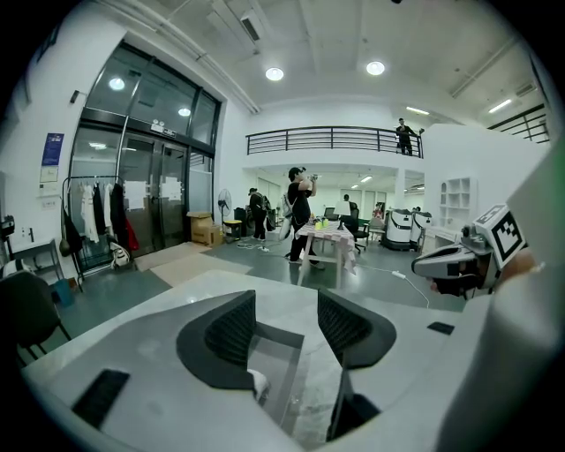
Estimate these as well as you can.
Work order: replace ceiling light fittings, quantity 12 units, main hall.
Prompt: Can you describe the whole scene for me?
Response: This is a wide, fisheye view of a bright, high-ceilinged indoor space with white walls and a railed balcony. Several people are around the room, including one standing by a table with a cloth on it and another up on the balcony. Dark-framed glass doors and a rack of clothes are on the left, and a gripper's dark ridged fingers are in the foreground.

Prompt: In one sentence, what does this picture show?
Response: It shows a gripper's view of a large, bright workspace with people, a cloth-covered table, glass doors and an upper balcony.

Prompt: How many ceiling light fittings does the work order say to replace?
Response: 12 units

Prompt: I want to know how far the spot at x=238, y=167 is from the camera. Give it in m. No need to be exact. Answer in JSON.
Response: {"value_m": 4.2}

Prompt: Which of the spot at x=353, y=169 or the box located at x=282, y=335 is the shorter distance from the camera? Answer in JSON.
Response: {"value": "box located at x=282, y=335"}

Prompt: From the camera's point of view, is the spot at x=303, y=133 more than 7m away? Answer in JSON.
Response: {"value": false}

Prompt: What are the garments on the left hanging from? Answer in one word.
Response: Rack

